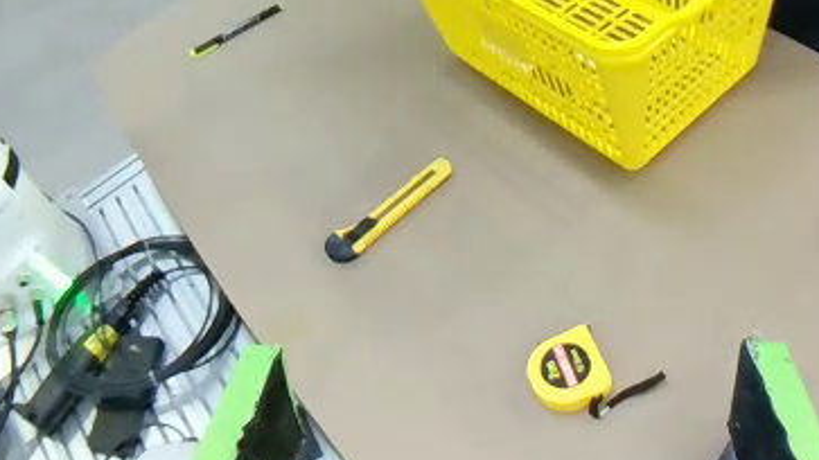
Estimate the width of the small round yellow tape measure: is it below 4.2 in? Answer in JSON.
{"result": true}
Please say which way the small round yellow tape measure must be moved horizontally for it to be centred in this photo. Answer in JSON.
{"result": "left"}
